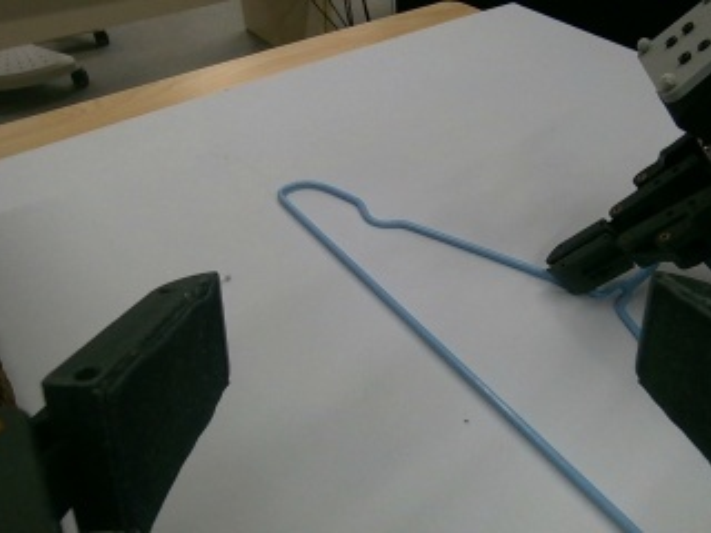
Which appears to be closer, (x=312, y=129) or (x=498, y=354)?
(x=498, y=354)

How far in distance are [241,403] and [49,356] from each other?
10.2cm

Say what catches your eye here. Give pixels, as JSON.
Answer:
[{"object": "hanger", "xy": [445, 356]}]

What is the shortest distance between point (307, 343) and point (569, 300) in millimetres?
149

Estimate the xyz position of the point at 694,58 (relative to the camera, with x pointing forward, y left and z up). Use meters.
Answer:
(0.187, -0.138, 0.085)

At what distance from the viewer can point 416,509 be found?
0.195 metres

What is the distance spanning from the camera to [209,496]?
7.89 inches

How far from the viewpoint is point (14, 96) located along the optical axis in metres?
1.542

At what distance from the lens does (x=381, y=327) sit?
25.8cm

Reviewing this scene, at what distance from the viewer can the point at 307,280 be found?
0.281 m

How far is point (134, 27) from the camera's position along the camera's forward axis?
190.5 cm

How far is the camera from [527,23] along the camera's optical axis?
0.553 meters

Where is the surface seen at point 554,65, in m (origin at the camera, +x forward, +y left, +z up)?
(0.476, -0.202, 0.204)

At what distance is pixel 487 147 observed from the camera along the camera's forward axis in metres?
0.375

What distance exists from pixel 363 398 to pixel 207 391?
149mm

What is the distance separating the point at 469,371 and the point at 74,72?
177.4 centimetres

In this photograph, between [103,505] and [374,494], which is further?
[374,494]

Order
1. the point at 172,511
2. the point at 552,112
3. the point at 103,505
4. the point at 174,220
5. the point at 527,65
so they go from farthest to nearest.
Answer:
the point at 527,65 → the point at 552,112 → the point at 174,220 → the point at 172,511 → the point at 103,505
